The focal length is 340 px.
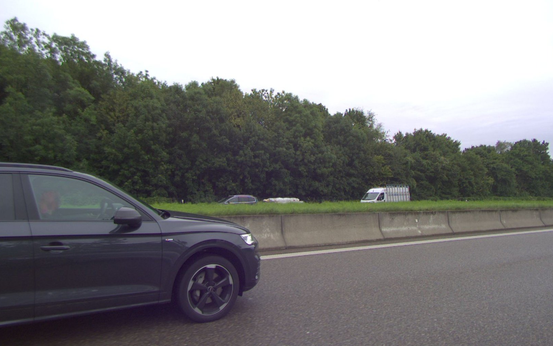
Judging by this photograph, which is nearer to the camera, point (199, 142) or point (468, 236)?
point (468, 236)

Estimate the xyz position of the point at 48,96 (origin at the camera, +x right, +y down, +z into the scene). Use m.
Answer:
(-24.32, -7.81, 34.92)

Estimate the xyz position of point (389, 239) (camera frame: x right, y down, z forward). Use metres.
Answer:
(3.29, 1.87, 9.89)

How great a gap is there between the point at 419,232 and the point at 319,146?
36.7 meters

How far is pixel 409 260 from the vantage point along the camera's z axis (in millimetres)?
7006

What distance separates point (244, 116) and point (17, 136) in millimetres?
23312

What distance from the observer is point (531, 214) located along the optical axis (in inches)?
622

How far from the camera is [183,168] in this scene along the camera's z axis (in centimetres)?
3802

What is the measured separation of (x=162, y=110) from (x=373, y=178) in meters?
34.6

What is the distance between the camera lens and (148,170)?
132ft

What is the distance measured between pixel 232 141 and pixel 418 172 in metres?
36.2

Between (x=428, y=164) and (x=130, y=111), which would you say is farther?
(x=428, y=164)

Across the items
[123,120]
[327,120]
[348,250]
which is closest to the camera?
[348,250]

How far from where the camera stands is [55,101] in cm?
3643

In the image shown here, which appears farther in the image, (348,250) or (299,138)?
(299,138)

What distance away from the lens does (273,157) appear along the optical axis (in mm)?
44589

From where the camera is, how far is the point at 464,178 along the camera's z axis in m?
67.4

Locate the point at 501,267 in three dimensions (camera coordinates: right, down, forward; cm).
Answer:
(433, 176, 664)

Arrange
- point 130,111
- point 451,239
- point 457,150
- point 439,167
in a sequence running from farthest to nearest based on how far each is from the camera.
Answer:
1. point 457,150
2. point 439,167
3. point 130,111
4. point 451,239

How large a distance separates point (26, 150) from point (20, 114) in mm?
3383

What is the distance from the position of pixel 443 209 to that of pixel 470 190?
67285mm

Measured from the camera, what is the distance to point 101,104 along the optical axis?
33741 mm

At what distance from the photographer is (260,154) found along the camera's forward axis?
4185 centimetres
